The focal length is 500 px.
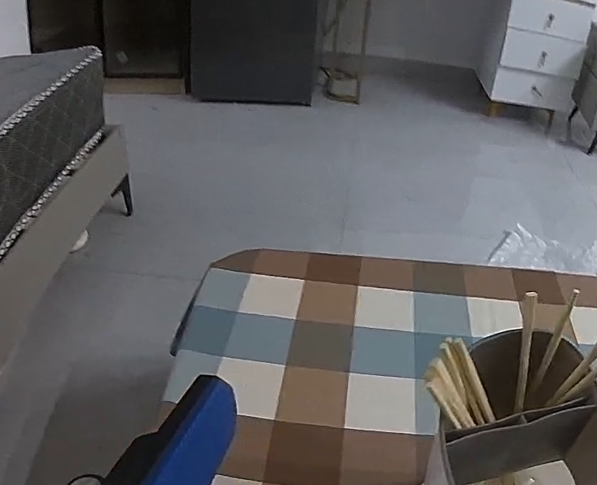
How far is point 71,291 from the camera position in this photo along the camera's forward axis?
102.8cm

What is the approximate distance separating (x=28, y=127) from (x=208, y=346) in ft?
1.922

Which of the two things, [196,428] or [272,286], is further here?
[272,286]

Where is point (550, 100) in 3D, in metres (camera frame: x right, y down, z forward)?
(0.961, -0.572, 1.735)

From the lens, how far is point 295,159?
150.6 cm

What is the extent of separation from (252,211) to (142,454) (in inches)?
47.42

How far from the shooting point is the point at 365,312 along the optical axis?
0.520 metres

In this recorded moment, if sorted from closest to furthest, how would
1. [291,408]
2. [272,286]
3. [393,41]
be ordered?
[291,408]
[272,286]
[393,41]

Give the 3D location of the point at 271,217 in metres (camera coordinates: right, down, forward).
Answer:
(-0.068, -0.062, 1.262)

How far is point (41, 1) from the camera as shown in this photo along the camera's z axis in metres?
1.735

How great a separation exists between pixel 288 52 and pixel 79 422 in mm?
1394

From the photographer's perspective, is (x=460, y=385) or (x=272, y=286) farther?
(x=272, y=286)

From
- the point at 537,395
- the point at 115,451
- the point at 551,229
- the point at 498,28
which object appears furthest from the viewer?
the point at 498,28

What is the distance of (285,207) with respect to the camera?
4.270ft

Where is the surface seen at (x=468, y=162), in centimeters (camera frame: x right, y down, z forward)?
(54.3, -26.3, 154.3)

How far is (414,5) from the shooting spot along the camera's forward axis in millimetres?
2021

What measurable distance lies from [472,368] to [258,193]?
3.760ft

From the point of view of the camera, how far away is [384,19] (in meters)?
2.087

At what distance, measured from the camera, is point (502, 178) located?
1.473 m

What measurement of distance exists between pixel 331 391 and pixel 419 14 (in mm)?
2034

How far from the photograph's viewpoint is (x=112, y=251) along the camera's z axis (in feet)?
3.745

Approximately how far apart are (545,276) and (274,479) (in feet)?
1.336

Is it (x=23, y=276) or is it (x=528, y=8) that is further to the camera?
(x=528, y=8)
